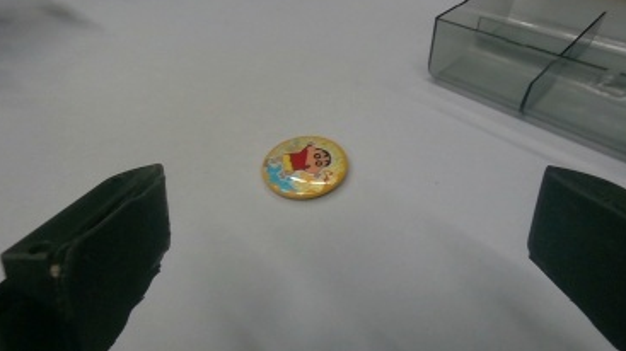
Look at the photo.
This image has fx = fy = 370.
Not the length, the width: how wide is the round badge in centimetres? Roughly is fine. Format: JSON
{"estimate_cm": 4}
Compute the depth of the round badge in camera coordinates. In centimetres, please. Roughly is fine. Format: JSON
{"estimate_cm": 19}
